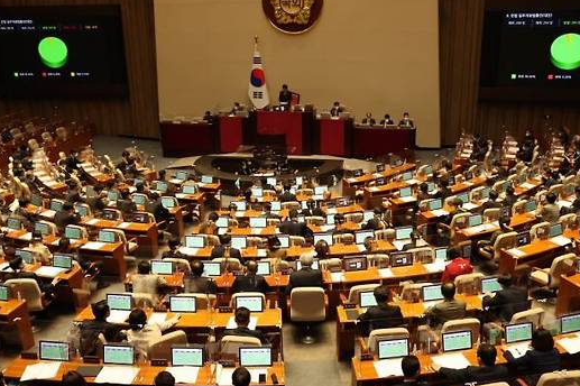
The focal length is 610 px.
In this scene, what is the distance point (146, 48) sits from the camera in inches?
945

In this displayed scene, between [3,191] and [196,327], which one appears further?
[3,191]

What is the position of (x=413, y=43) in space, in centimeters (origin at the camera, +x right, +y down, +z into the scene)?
(436, -528, 2154)

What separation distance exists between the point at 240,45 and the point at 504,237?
1482cm

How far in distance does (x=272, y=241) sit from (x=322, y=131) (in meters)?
10.7

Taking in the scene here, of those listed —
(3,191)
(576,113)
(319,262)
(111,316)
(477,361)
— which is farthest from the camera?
(576,113)

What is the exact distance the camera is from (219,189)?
16.0m

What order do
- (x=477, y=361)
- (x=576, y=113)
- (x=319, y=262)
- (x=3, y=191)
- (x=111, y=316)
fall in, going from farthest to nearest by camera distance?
(x=576, y=113), (x=3, y=191), (x=319, y=262), (x=111, y=316), (x=477, y=361)

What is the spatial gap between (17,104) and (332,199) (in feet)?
56.5

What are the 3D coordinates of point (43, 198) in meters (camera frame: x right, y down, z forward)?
(-5.69, 0.12, 14.35)

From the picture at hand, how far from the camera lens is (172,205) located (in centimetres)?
1395

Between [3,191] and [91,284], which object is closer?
[91,284]

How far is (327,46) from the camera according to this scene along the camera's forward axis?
22260 mm

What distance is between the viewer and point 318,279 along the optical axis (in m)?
9.18

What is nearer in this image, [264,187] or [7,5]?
[264,187]

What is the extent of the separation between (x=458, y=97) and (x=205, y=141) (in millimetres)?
9315

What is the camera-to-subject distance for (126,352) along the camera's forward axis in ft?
23.3

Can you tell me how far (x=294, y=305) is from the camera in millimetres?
8931

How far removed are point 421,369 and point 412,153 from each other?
488 inches

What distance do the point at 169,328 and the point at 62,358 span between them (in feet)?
4.45

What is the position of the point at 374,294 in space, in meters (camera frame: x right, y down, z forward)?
(1.12, 1.35, 8.11)

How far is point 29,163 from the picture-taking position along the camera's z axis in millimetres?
16946

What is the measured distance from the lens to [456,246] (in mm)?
10898
